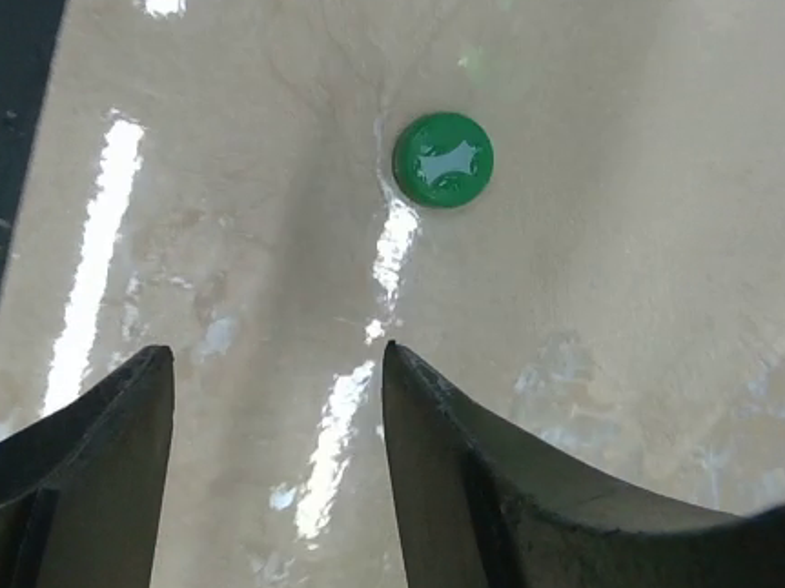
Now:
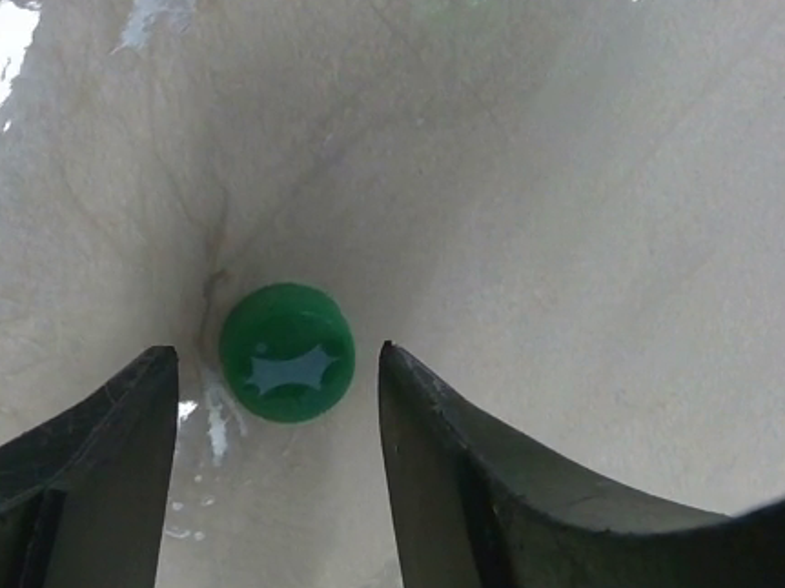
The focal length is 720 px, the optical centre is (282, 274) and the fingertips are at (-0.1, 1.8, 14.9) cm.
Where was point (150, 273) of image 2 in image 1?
[336, 121]
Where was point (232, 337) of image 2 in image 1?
[400, 154]
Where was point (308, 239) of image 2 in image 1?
[443, 80]
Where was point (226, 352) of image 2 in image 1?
[398, 164]
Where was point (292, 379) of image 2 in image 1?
[451, 168]
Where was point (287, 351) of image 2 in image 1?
[444, 148]
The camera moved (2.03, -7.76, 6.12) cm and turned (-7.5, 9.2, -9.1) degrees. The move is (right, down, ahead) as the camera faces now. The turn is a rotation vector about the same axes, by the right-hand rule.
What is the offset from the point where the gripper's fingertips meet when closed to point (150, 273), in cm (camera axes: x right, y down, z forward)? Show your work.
In image 1: (336, 121)
Lens distortion: small
Without the rotation = (336, 121) rotated by (7.5, -9.2, 9.1) degrees = (252, 21)
Parallax in y = 21 - 273 = -252 px
Pixels from centre = 21 - 274 = -253 px
Depth = (focal length * move down - pixels from centre * move ahead) / parallax = (720 * (-7.76) - (-253) * 6.12) / (-252) = (-5587.2 - (-1548.36)) / (-252) = -4038.84 / (-252) = 16.0 cm
Right of the camera = (x - centre x) * depth / focal length = (150 - 282) * 16.0 / 720 = -2.9 cm
Down from the camera = (y - centre y) * depth / focal length = (273 - 274) * 16.0 / 720 = 0.0 cm
Offset = (right, down, depth) - fingertips = (-2.9, 0.0, 16.0) - (-0.1, 1.8, 14.9) = (-2.8, -1.8, 1.1) cm
Between the fingers? no
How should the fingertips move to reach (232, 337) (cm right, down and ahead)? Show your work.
In image 1: (400, 154)
Lens distortion: small
Without the rotation = (400, 154) rotated by (7.5, -9.2, 9.1) degrees = (311, 69)
Parallax in y = 69 - 337 = -268 px
Pixels from centre = 69 - 274 = -205 px
Depth = (focal length * move down - pixels from centre * move ahead) / parallax = (720 * (-7.76) - (-205) * 6.12) / (-268) = (-5587.2 - (-1254.6)) / (-268) = -4332.6 / (-268) = 16.2 cm
Right of the camera = (x - centre x) * depth / focal length = (232 - 282) * 16.2 / 720 = -1.1 cm
Down from the camera = (y - centre y) * depth / focal length = (337 - 274) * 16.2 / 720 = 1.4 cm
Offset = (right, down, depth) - fingertips = (-1.1, 1.4, 16.2) - (-0.1, 1.8, 14.9) = (-1.0, -0.4, 1.3) cm
Between the fingers? maybe
